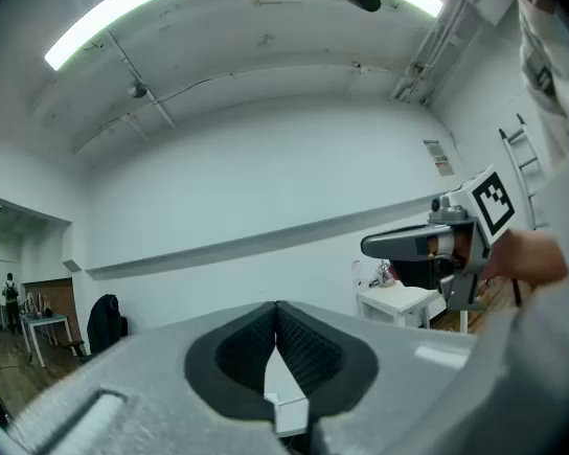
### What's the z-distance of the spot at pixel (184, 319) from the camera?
4 ft

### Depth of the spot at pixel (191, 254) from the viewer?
5 ft

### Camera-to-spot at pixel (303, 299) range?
4 ft

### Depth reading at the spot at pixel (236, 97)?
5 ft

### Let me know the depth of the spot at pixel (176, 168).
5 ft

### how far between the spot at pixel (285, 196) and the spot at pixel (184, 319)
5 ft

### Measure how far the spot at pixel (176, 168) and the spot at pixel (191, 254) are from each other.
3 ft

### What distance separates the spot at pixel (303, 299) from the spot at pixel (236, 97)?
8 ft

